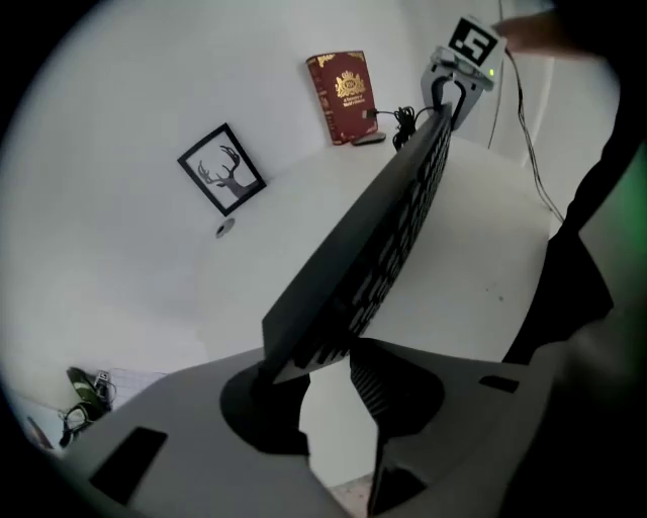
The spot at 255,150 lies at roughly 340mm from the camera.
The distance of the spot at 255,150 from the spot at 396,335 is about 501mm.
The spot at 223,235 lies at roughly 336mm from the camera.
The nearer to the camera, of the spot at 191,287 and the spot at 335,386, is the spot at 335,386.
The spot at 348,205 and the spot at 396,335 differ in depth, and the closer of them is the spot at 396,335.
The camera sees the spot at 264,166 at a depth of 384mm.
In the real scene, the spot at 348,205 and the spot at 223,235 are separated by 305mm, point to point.
